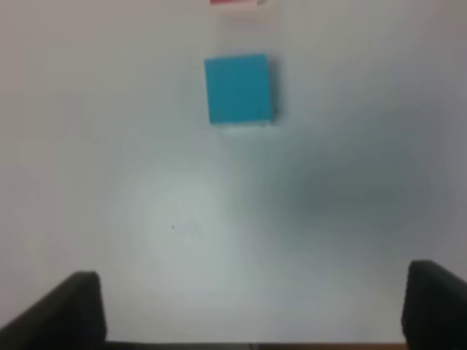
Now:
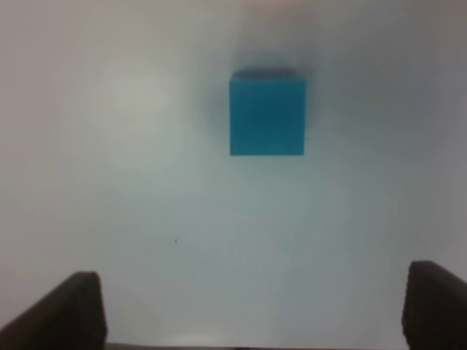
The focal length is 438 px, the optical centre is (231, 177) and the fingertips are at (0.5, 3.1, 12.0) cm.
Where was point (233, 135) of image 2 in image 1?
[210, 106]
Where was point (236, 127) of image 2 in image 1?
[212, 99]
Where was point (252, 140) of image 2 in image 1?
[226, 109]
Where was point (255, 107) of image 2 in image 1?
[227, 80]
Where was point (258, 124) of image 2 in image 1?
[230, 94]
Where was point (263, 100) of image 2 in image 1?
[233, 74]
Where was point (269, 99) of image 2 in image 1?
[238, 73]
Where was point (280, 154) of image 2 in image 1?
[250, 119]
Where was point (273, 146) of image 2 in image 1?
[244, 113]
